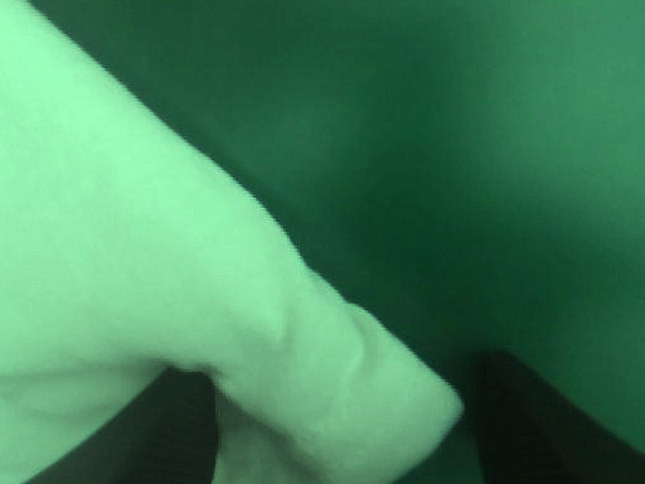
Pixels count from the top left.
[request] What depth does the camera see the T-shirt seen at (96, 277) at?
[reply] approx. 0.110 metres
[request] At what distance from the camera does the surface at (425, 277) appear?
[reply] approx. 0.111 metres
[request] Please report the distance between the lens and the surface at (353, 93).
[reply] approx. 0.102 metres
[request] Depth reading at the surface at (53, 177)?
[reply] approx. 0.106 metres
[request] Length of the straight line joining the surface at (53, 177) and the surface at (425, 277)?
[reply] approx. 0.066 metres
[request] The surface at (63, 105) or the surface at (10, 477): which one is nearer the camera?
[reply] the surface at (63, 105)
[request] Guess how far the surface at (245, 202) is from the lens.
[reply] approx. 0.106 metres
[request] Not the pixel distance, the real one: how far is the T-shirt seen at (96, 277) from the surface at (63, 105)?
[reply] approx. 0.030 metres
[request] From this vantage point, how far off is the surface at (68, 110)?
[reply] approx. 0.102 metres
